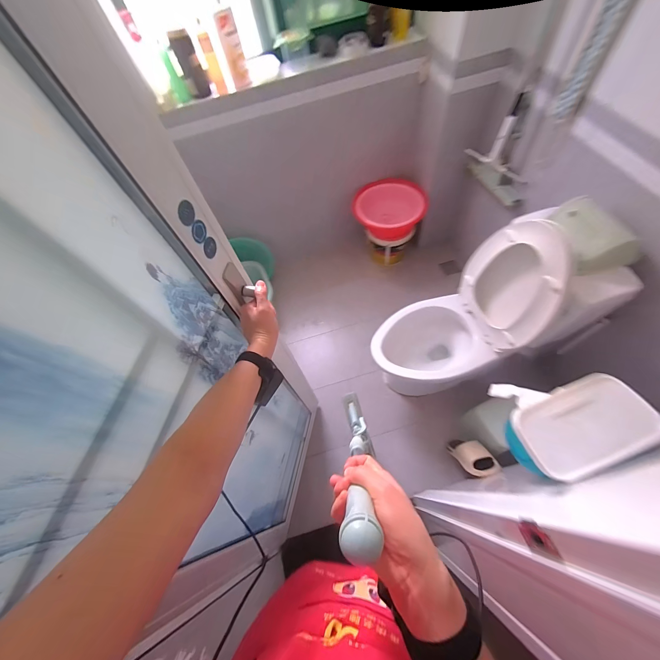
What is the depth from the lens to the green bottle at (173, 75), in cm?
105.2
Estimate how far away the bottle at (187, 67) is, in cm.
103.8
